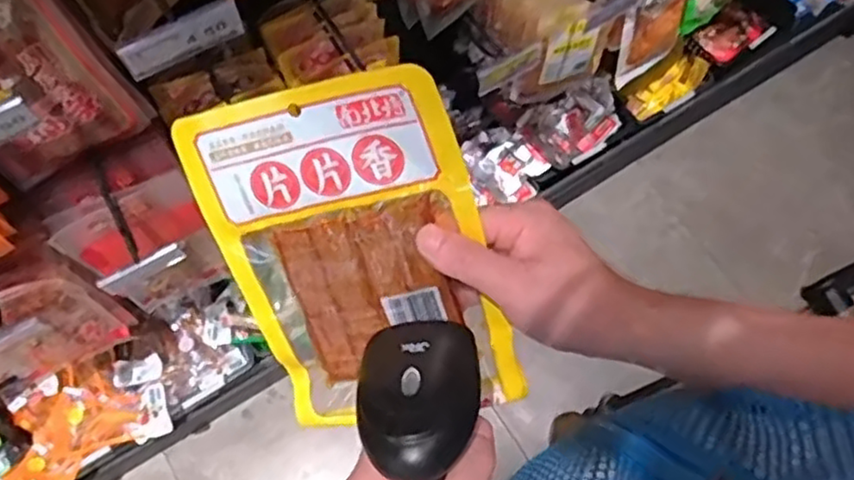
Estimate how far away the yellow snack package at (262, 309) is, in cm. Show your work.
Endpoints: (260, 96), (352, 424)
Physical span ≈ 20.5 cm
Span in the image = √((352 - 260)² + (424 - 96)²) = 341 px
Focal length ≈ 690 px
Distance from the camera = focal length · physical span / span in the image = 690 · 20.5 / 341 = 41.5 cm
